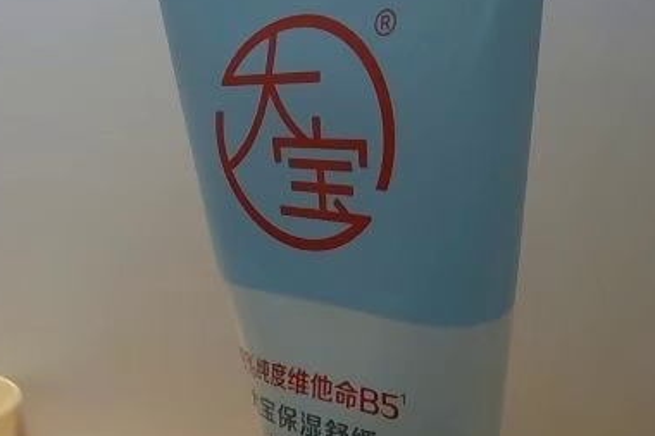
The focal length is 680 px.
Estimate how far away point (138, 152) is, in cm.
45.6
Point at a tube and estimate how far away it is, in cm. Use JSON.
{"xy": [352, 19], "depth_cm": 9.3}
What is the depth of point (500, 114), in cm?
9.4
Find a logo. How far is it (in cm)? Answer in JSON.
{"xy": [309, 166], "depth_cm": 10.3}
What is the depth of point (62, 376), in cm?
51.8
